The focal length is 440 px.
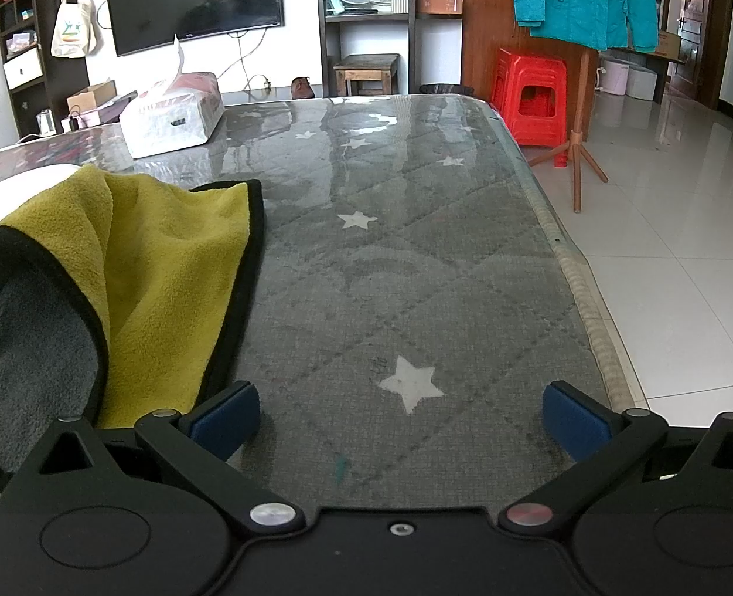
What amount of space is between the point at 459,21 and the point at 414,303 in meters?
2.17

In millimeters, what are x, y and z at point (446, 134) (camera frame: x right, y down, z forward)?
(74, -153, 387)

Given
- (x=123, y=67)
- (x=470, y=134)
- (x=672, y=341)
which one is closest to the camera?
(x=470, y=134)

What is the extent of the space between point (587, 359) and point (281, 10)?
2379 millimetres

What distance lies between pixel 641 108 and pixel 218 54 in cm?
340.6

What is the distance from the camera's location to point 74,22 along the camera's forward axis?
5.833 ft

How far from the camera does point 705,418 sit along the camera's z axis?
849 mm

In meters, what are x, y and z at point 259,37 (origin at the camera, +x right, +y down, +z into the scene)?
(-0.612, -1.399, 2.032)

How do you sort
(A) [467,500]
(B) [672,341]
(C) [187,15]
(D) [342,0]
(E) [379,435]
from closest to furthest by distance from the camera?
1. (A) [467,500]
2. (E) [379,435]
3. (B) [672,341]
4. (D) [342,0]
5. (C) [187,15]

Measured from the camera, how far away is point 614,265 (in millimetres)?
1354

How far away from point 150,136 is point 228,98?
2058mm

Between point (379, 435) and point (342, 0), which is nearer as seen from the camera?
point (379, 435)

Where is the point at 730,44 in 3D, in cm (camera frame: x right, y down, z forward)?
(383.0, -268.4, 282.6)

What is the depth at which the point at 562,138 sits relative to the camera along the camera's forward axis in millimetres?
1853

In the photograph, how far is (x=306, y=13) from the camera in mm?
1933

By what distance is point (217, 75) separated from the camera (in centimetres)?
218.0

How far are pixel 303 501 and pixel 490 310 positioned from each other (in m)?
0.12

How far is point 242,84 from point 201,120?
2.17 metres

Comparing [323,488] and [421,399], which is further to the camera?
[421,399]

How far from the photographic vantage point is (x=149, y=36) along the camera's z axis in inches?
77.32

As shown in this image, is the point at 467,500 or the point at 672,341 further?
the point at 672,341

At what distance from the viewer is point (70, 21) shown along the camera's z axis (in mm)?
1759

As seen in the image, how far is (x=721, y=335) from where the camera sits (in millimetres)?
1046
